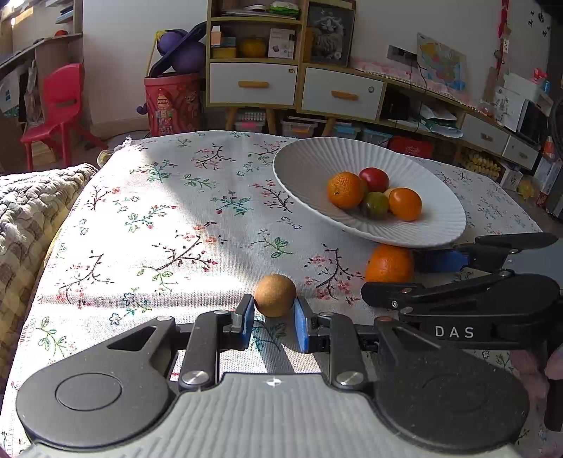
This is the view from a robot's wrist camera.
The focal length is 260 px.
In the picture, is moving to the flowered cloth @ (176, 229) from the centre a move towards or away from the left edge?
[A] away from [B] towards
[B]
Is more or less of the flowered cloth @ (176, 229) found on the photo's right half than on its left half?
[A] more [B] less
[B]
